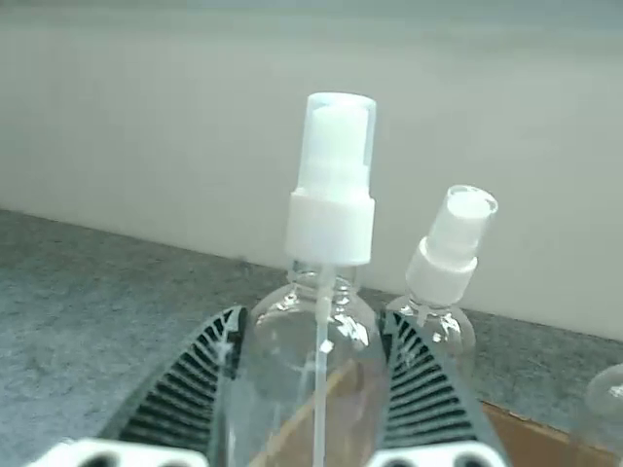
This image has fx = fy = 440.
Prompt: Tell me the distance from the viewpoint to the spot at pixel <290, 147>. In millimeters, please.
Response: 380 mm

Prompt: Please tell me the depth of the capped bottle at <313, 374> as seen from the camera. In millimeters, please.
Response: 104 mm

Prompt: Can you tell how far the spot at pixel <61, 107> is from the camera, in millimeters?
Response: 449 mm

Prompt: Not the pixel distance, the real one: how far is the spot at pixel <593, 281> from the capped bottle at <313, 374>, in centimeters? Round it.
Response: 31 cm

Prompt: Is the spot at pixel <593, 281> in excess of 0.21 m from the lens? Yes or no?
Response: Yes

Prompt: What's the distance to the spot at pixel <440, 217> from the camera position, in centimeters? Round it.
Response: 15 cm

